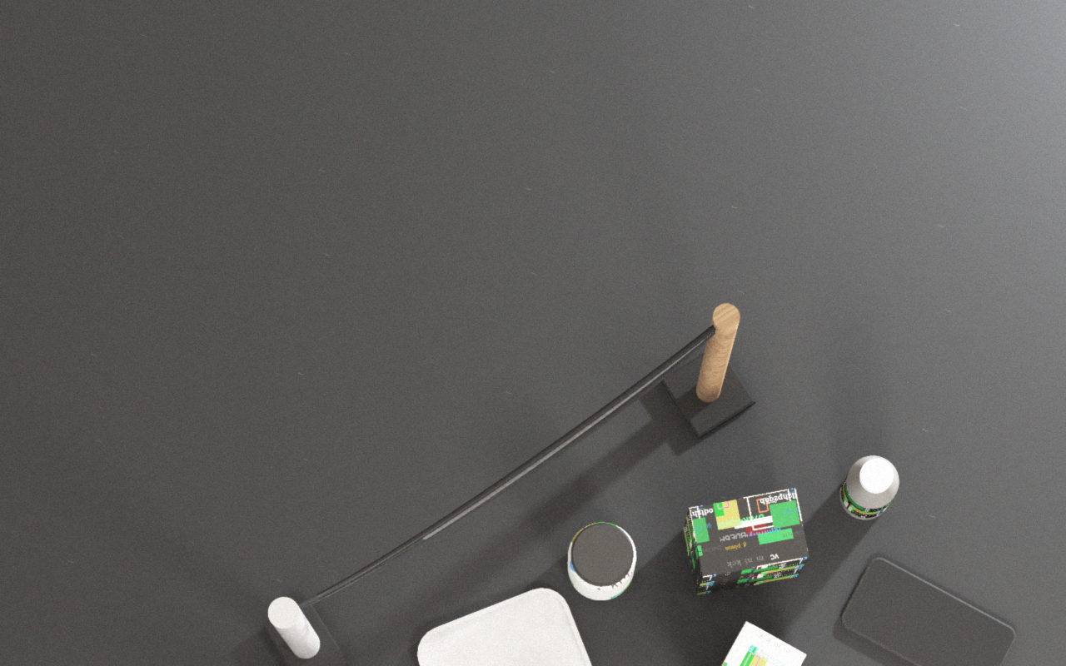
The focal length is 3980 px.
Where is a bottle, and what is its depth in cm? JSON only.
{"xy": [869, 487], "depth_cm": 364.1}
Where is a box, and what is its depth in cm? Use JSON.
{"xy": [745, 541], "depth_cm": 361.3}
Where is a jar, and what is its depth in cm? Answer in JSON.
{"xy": [601, 561], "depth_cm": 365.4}
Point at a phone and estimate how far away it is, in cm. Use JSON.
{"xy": [924, 621], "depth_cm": 375.5}
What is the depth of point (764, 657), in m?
3.624
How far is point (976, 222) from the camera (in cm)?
382.7
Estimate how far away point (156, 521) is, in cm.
378.3
